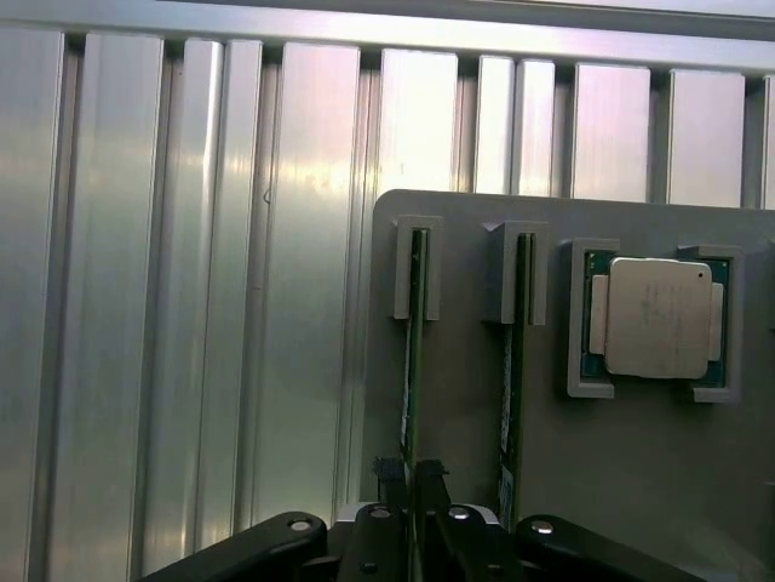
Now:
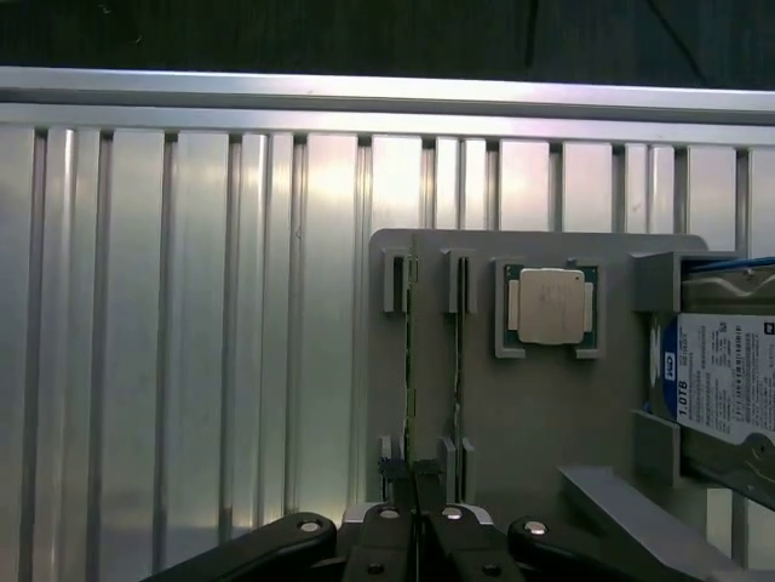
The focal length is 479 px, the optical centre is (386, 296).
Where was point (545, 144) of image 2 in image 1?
[644, 72]
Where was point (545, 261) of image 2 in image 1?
[647, 248]
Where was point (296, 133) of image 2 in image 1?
[266, 42]
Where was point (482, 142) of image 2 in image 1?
[549, 65]
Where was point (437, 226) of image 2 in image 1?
[478, 190]
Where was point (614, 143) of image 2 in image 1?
[748, 74]
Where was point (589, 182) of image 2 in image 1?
[708, 131]
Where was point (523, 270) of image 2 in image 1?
[616, 261]
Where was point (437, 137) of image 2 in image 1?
[482, 56]
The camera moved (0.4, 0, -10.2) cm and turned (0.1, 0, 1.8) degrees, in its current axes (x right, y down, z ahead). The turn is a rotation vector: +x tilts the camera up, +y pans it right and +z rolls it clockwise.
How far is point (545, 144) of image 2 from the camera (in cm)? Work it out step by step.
In image 1: (644, 72)
Lens distortion: small
Without the rotation = (644, 72) rotated by (-0.1, 0, -1.8) degrees = (637, 65)
Disparity in x = 637 - 545 = 92 px
Pixels from centre = 637 - 386 = 251 px
Depth = (focal length * move right - pixels from centre * move ahead) / disparity = (479 * 0.4 - 251 * (-10.2)) / 92 = (191.6 - (-2560.2)) / 92 = 2751.8 / 92 = 29.9 cm
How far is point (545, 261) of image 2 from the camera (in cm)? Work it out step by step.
In image 1: (647, 248)
Lens distortion: small
Without the rotation = (647, 248) rotated by (-0.1, 0, -1.8) degrees = (645, 241)
Disparity in x = 645 - 545 = 100 px
Pixels from centre = 645 - 386 = 259 px
Depth = (focal length * move right - pixels from centre * move ahead) / disparity = (479 * 0.4 - 259 * (-10.2)) / 100 = (191.6 - (-2641.8)) / 100 = 2833.4 / 100 = 28.3 cm
